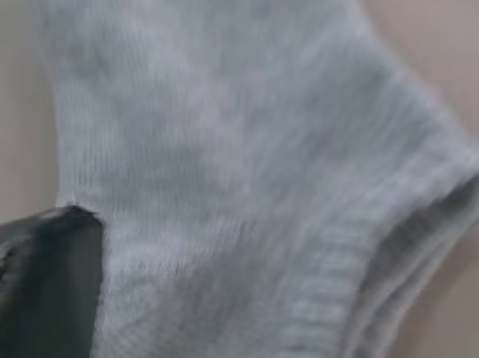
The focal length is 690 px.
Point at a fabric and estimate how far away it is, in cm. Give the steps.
Pixel: (279, 185)
Endpoints: (58, 133), (409, 77)
Apparent size = sqrt((409 - 58)^2 + (133 - 77)^2) = 355 px
Real size: about 8.4 cm
Distance = focal length * real size / apparent size = 690 * 8.4 / 355 = 16.3 cm
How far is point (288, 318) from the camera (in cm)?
12.9
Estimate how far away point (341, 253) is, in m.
0.131
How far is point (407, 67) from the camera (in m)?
0.156
